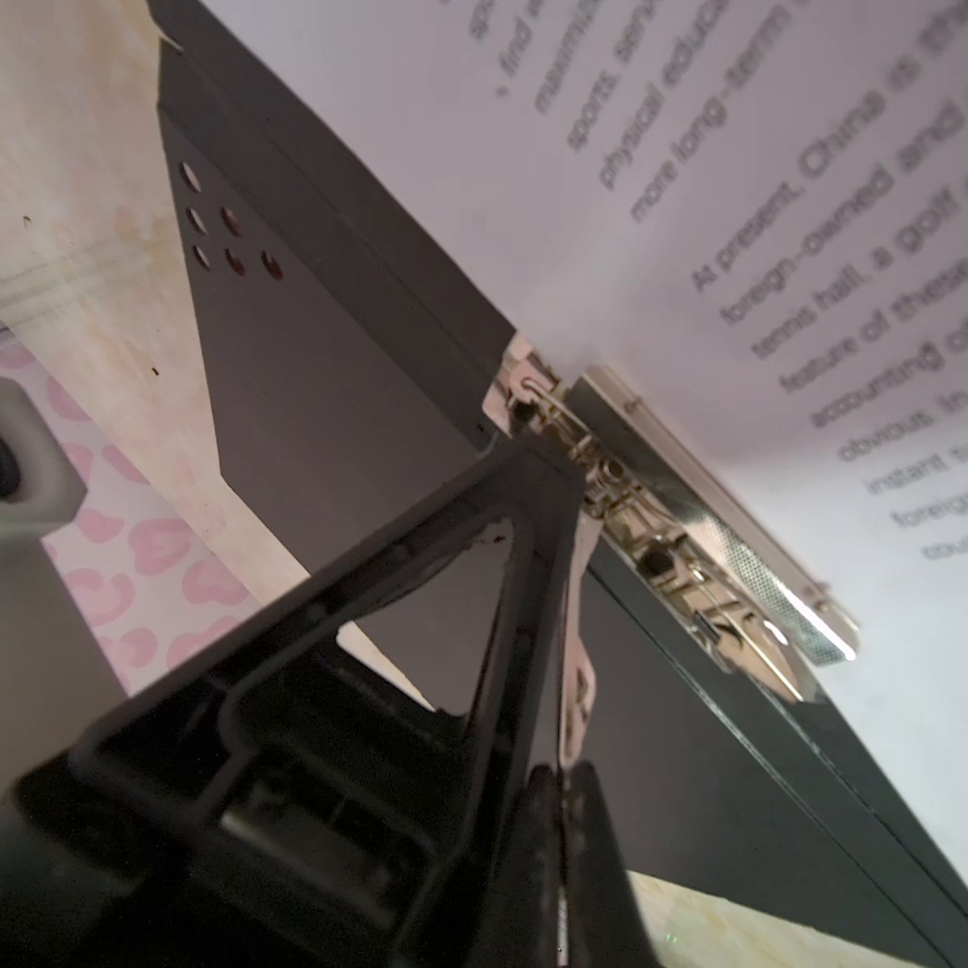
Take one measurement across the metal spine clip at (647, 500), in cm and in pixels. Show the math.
True span ≈ 8.7 cm
Edge pixels: (506, 356), (815, 671)
Apparent span = sqrt((815 - 506)^2 + (671 - 356)^2) = 441 px
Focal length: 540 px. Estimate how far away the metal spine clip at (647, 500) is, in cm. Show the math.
Depth = focal length * true span / apparent span = 540 * 8.7 / 441 = 10.7 cm
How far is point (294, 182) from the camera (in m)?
0.12
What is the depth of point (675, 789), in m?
0.19
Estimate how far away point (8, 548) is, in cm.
10.2
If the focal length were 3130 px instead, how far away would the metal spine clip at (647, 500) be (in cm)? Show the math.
Depth = focal length * true span / apparent span = 3130 * 8.7 / 441 = 61.7 cm
